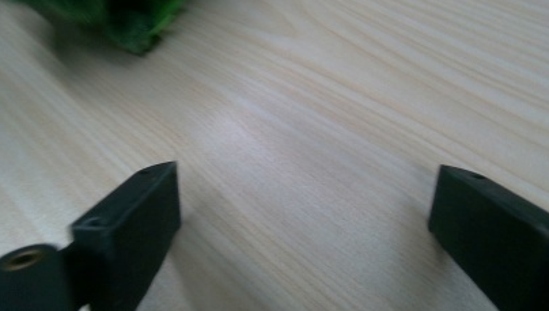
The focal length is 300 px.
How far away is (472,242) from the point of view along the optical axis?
0.231ft

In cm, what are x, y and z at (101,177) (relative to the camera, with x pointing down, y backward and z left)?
(0.8, -11.1, 6.5)

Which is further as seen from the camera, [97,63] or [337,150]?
[97,63]

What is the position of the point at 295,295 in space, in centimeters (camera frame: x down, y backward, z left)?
(4.4, -9.2, -0.7)

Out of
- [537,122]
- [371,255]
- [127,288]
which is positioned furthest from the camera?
[537,122]

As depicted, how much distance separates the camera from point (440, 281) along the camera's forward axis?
9.3 cm

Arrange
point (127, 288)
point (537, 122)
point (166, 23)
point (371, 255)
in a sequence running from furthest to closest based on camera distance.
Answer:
point (166, 23)
point (537, 122)
point (371, 255)
point (127, 288)

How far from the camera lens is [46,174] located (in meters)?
0.111

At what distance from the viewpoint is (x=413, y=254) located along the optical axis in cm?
9.7

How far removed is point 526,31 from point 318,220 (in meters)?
0.146

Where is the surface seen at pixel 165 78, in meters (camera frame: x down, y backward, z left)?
(-0.035, -0.133, 0.049)

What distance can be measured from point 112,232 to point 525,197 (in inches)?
5.19

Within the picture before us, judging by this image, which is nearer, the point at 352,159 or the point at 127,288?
the point at 127,288

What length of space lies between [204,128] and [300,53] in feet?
0.193

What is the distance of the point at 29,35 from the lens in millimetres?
147

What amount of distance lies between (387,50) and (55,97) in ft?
0.502

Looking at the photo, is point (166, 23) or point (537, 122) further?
point (166, 23)

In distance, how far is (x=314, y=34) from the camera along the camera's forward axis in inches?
5.75

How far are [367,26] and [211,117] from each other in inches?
3.64

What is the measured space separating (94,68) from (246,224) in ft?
0.340

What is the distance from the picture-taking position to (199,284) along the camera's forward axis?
0.094 meters

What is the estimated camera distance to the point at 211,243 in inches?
3.91

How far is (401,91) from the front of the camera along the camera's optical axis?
0.424ft
